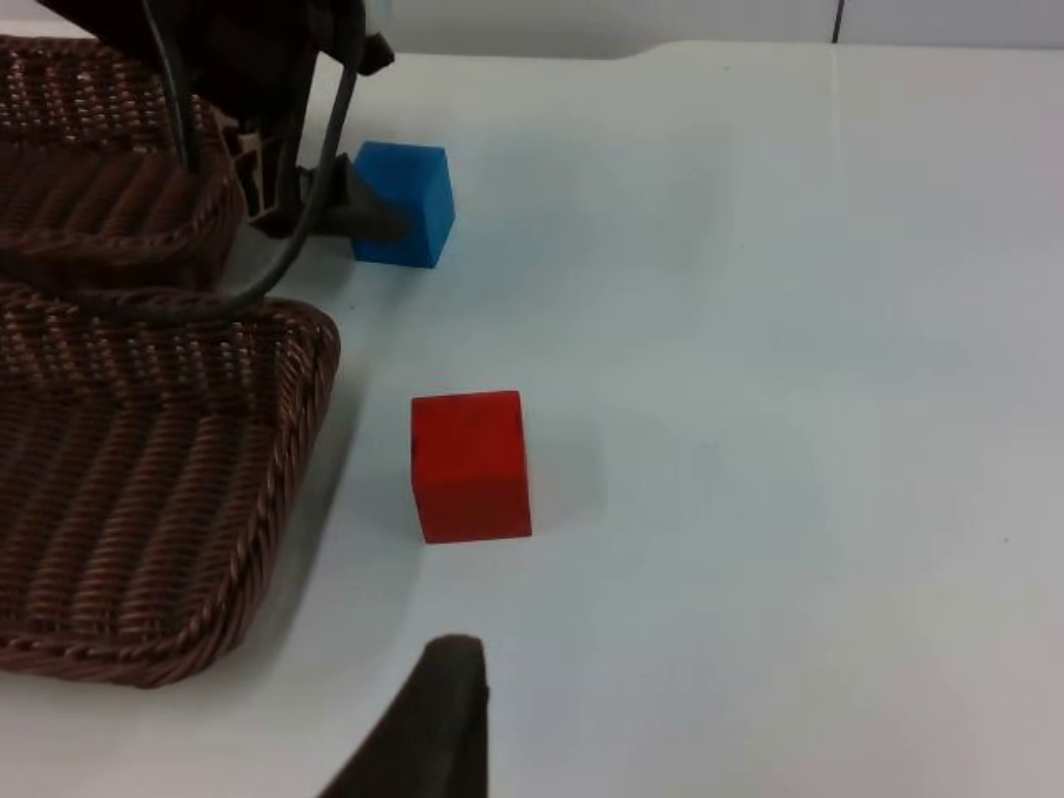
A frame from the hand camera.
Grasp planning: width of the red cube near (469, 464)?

A grasp on the red cube near (469, 464) requires a jaw opening of about 2.0 inches.

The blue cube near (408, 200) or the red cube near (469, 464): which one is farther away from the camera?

Checking the blue cube near (408, 200) against the red cube near (469, 464), the farther from the camera turns out to be the blue cube.

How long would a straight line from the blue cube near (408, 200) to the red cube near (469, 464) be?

As the crow flies, the blue cube near (408, 200) to the red cube near (469, 464) is 7.4 inches.

